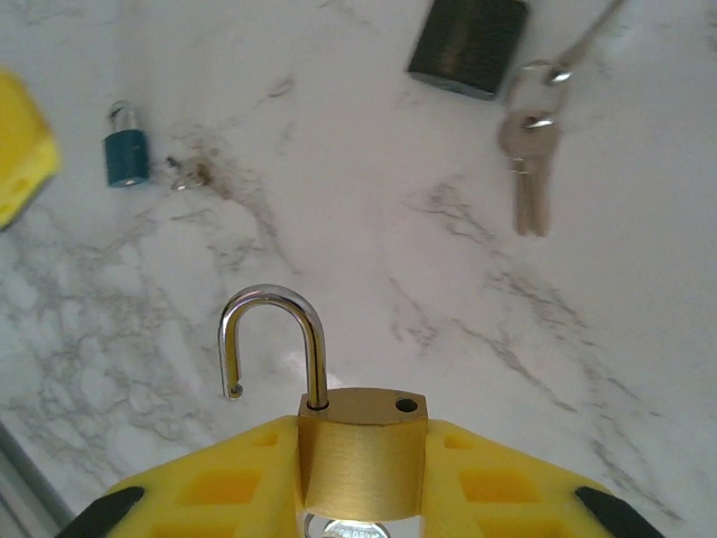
<question>Say which is nearer to the lens: the surface at x=439, y=149 or the brass padlock @ x=361, y=450.
a. the surface at x=439, y=149 b. the brass padlock @ x=361, y=450</question>
<answer>b.</answer>
<question>Can you see whether the shackle @ x=276, y=299 or the surface at x=691, y=419 is farther from the camera?
a. the shackle @ x=276, y=299 b. the surface at x=691, y=419</question>
<answer>b.</answer>
<question>depth from camera for the surface at x=184, y=87
a. 21.1 cm b. 47.4 cm c. 31.6 cm</question>
<answer>a.</answer>
<question>Of the two, the surface at x=244, y=151 and the surface at x=644, y=130, which is closest to the camera?
a. the surface at x=644, y=130 b. the surface at x=244, y=151</question>
<answer>a.</answer>
<question>How far does the surface at x=320, y=120 lie from the point of view of this shot?
a. 4.4 cm b. 2.2 cm c. 17.7 cm d. 8.9 cm</question>
<answer>c.</answer>
<question>The surface at x=676, y=321 — depth?
a. 7.6 cm b. 21.0 cm c. 35.1 cm d. 12.6 cm</question>
<answer>d.</answer>
<question>Could you tell me how far apart the surface at x=320, y=120 and the shackle @ x=276, y=299 really are?
a. 7.2 cm b. 4.5 cm c. 18.3 cm d. 11.5 cm</question>
<answer>d.</answer>
